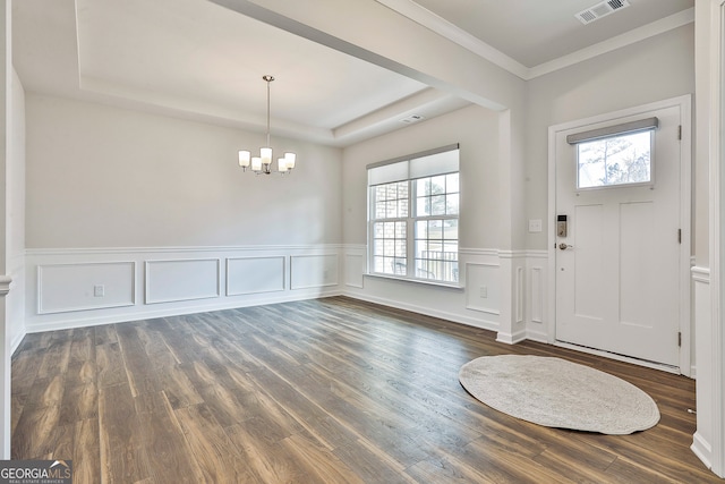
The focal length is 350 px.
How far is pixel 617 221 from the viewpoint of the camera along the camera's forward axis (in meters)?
3.08

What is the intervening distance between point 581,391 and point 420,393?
1101mm

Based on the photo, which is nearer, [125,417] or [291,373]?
[125,417]

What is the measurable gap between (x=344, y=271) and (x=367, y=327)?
2.32 meters

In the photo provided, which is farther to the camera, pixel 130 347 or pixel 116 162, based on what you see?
pixel 116 162

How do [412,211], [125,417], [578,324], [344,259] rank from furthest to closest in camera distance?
[344,259]
[412,211]
[578,324]
[125,417]

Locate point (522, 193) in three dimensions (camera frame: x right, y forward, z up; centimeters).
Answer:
(169, 371, 51)

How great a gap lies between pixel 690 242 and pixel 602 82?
1568mm

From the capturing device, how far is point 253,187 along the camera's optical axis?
5445 millimetres

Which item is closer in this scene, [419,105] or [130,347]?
[130,347]

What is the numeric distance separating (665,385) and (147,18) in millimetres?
4785

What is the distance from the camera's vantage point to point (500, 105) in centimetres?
349

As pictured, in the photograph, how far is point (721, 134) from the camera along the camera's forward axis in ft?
5.20

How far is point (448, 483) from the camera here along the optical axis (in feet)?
5.01

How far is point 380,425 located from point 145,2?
11.0 ft

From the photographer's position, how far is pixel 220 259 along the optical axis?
5.14 meters

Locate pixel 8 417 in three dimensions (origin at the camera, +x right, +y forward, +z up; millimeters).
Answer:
(-1462, 1451, -725)

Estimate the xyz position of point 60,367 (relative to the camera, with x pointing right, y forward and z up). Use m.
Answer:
(-2.47, 2.87, -1.03)

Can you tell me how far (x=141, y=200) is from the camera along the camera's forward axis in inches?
179

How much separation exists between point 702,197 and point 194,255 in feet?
17.0

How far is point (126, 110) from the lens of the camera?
441 centimetres

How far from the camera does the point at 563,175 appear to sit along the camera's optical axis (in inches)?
135

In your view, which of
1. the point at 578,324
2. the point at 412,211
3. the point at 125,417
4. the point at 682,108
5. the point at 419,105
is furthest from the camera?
the point at 412,211
